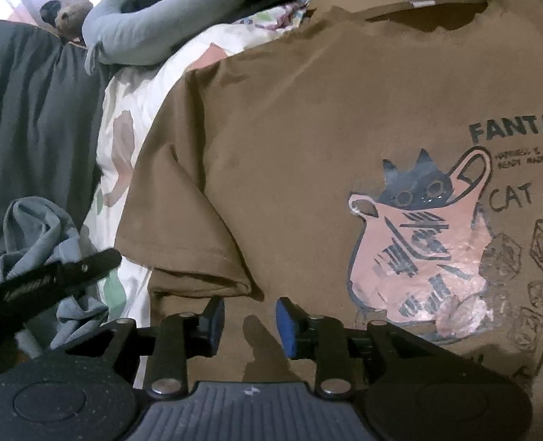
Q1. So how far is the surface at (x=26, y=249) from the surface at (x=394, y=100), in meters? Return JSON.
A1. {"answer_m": 0.525}

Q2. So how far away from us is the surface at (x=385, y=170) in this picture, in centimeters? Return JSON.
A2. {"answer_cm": 17.2}

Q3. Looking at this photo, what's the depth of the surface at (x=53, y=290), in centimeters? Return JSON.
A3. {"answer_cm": 14.6}

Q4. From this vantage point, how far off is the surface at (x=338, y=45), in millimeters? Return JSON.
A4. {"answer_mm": 236}

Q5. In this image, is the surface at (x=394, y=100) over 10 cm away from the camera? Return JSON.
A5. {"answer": true}

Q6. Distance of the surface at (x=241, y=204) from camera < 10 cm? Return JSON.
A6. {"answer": false}

